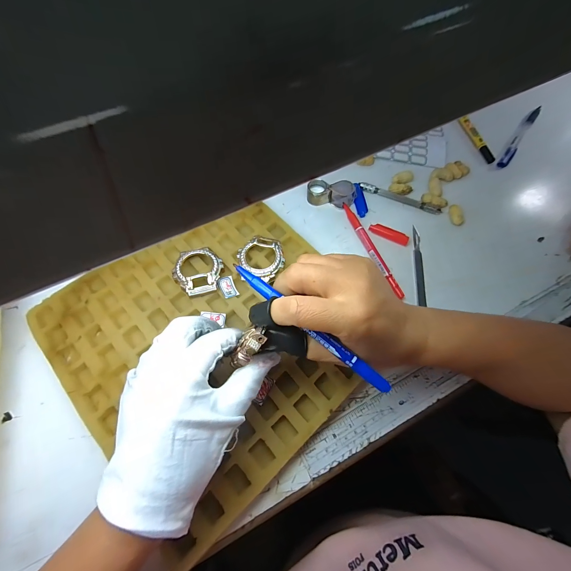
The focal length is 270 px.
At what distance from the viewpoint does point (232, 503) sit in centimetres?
20.8

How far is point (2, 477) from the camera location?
0.726ft

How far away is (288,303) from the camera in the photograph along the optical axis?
0.556 feet

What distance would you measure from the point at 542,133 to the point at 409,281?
1.663 feet

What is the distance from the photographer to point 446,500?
52.5 cm

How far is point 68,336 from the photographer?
0.831ft

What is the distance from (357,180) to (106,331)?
33.4cm

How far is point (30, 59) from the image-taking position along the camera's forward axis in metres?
0.333

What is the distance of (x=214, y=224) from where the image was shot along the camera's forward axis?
310 millimetres

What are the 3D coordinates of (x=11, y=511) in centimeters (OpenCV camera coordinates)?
(-21.4, 17.6, 21.3)

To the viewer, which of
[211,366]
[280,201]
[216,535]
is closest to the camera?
[211,366]

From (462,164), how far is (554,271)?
17.0 centimetres

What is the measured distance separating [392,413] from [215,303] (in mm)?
196

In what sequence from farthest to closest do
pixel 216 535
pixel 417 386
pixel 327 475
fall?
pixel 417 386, pixel 327 475, pixel 216 535

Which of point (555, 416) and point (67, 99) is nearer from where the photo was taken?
point (555, 416)

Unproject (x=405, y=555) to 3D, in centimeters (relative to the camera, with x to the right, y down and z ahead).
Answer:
(8.9, 20.1, 20.2)

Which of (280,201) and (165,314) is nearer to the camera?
(165,314)

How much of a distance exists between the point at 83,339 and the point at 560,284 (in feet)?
1.643

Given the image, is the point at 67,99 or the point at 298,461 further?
the point at 67,99

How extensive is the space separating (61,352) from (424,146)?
1.615ft

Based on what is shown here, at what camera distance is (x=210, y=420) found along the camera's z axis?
164 millimetres

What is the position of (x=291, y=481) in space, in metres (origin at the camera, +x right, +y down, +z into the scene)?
(0.005, 0.162, 0.226)

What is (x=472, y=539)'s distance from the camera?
0.685 feet
